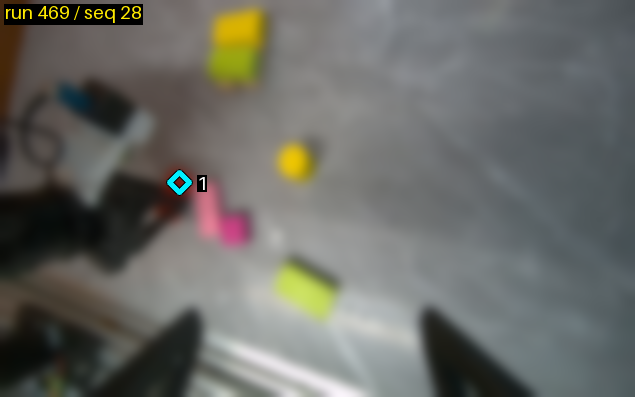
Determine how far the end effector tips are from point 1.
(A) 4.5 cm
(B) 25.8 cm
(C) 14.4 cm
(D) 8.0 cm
(B)
